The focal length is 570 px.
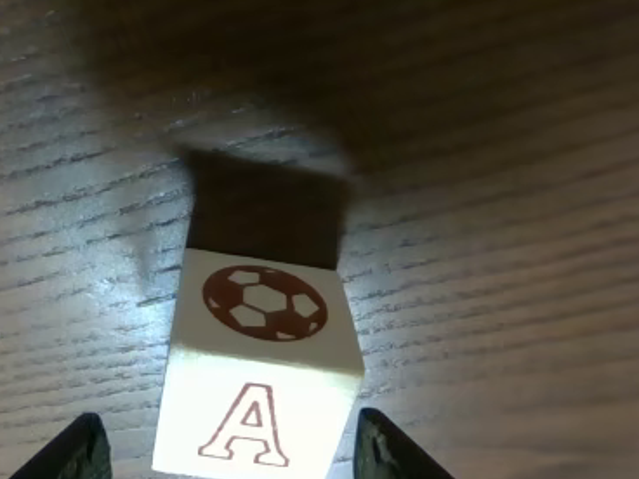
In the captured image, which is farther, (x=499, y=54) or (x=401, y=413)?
(x=401, y=413)

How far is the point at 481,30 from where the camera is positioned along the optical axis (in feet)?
0.31

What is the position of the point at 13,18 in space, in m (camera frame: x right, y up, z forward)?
(-0.048, 0.035, 0.083)

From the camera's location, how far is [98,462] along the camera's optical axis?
0.282ft

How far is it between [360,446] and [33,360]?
72mm

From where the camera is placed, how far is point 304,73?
94 millimetres

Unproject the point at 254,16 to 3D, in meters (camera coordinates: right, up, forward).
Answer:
(-0.010, 0.035, 0.089)

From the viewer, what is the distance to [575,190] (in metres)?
0.11

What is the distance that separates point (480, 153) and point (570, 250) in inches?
1.13

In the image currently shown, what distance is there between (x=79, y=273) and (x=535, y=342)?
0.314 ft

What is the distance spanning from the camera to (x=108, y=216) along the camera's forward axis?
10.1cm

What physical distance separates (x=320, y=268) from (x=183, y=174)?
33 millimetres

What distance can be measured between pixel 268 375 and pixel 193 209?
0.115 ft

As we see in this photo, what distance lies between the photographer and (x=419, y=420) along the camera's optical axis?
0.443ft

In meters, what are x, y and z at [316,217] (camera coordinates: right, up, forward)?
(-0.001, 0.004, 0.107)

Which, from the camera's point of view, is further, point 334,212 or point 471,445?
point 471,445

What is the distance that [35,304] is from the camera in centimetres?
10.8

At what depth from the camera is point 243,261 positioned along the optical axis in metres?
0.11

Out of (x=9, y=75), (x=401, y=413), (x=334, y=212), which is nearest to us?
(x=9, y=75)

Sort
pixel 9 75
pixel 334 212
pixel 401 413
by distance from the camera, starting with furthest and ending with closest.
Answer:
pixel 401 413, pixel 334 212, pixel 9 75

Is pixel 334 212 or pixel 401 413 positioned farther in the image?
pixel 401 413

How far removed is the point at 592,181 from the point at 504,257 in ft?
0.07

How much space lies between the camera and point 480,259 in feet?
0.38
